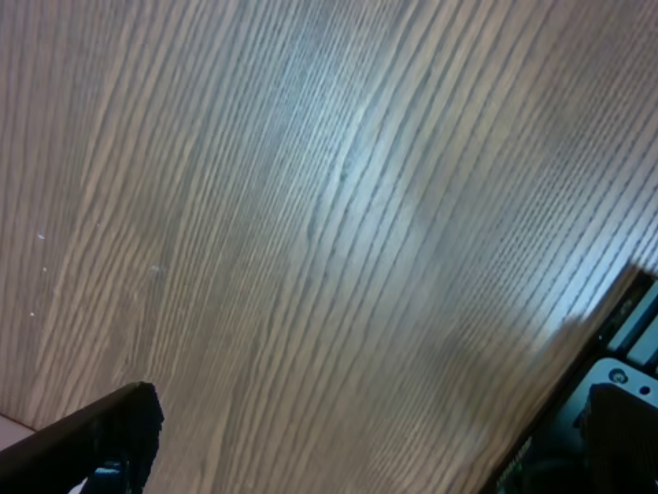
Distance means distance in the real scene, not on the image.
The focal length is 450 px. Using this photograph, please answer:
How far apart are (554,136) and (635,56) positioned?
0.058 meters

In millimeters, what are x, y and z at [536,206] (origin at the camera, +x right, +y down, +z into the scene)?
(129, -25, 266)

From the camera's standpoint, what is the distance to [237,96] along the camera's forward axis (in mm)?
293

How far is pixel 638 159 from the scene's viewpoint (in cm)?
24.5

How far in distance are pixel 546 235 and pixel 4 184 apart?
0.393 metres

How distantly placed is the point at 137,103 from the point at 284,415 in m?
0.251

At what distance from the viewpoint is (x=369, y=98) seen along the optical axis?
10.76 inches

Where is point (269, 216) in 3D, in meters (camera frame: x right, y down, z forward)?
(-0.040, -0.021, 0.310)

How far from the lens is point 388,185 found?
0.935 ft

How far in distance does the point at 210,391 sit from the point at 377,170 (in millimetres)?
222

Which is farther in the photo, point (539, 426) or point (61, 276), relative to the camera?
point (61, 276)

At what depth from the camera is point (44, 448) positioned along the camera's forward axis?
7.0 cm

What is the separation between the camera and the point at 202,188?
12.47 inches

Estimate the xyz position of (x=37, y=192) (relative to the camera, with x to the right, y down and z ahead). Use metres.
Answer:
(-0.217, -0.041, 0.350)

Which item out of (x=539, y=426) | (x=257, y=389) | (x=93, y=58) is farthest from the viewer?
(x=257, y=389)

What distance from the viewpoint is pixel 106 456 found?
83mm

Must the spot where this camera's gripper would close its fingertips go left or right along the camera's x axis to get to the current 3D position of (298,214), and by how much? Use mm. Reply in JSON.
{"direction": "left", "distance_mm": 28}

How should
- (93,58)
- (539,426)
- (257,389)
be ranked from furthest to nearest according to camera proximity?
1. (257,389)
2. (93,58)
3. (539,426)

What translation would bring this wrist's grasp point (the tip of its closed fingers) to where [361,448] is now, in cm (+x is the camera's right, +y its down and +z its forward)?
(1.8, 12.2, 25.0)

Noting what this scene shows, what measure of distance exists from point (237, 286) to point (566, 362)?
230 millimetres

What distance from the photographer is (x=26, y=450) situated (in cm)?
6.9

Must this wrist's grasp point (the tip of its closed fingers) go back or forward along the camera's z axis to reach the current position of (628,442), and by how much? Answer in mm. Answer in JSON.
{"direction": "back", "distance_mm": 21}

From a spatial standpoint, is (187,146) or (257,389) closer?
(187,146)

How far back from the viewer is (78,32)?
307 millimetres

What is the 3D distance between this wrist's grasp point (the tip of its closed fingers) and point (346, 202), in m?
0.210

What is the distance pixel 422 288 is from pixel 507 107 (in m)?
0.126

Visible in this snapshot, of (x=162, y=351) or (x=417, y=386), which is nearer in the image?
(x=417, y=386)
